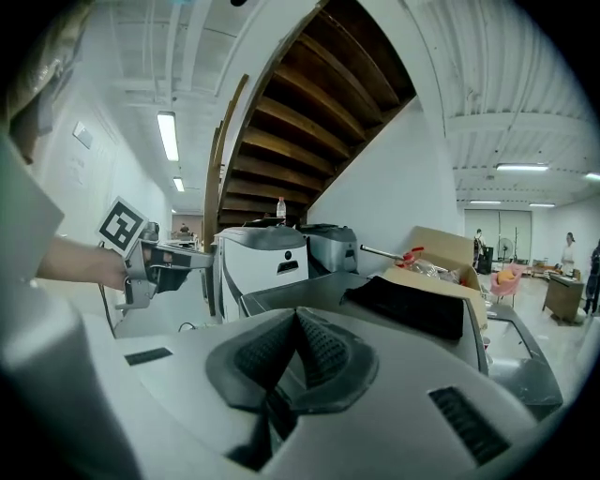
Need depth of the dark cloth seen at (412, 308) from the camera. In m, please.
0.30

Give the 3D distance separating the dark cloth seen at (412, 308) and the spot at (331, 149). In m, please.
1.52

What's the depth of the spot at (194, 288) in this frame, in m?
2.14

Let me know the depth of the spot at (364, 239). In m, please.
1.52

